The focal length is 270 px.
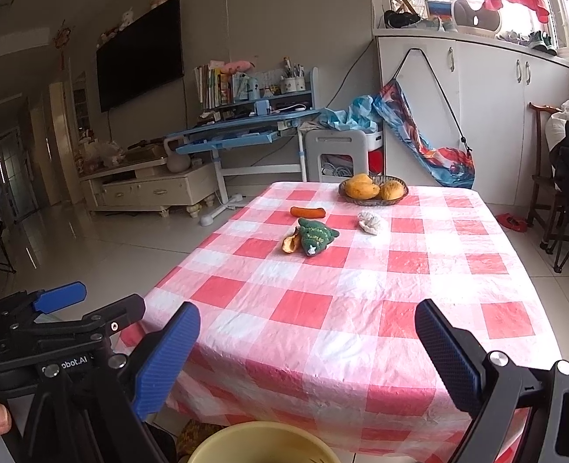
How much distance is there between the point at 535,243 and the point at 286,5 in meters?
1.961

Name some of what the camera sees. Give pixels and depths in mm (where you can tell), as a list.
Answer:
- yellow basin (221,446): 296 mm
- sausage (308,211)
- white tissue wad (372,222): 411 mm
- green crumpled wrapper (317,235): 379 mm
- orange peel (290,242): 393 mm
- red-checked tablecloth (351,287): 303 mm

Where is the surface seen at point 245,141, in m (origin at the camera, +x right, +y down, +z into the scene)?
(-0.182, -0.410, 1.180)

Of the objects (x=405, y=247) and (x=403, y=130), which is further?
(x=403, y=130)

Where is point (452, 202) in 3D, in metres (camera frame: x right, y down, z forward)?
(0.337, -0.059, 0.463)

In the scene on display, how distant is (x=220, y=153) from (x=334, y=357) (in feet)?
5.898

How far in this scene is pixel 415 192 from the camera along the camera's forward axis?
0.531 meters

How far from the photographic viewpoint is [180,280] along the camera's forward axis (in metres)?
0.354

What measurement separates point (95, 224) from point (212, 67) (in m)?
1.723

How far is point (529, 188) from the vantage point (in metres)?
1.008

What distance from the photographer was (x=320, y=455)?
0.911ft

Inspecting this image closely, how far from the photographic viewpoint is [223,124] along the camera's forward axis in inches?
46.49

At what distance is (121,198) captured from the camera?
1975mm

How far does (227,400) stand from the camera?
1.097 ft

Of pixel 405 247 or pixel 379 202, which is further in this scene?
pixel 379 202

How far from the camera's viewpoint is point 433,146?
3.741 ft

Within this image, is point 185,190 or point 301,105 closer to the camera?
point 301,105

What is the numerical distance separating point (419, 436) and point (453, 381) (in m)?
0.244
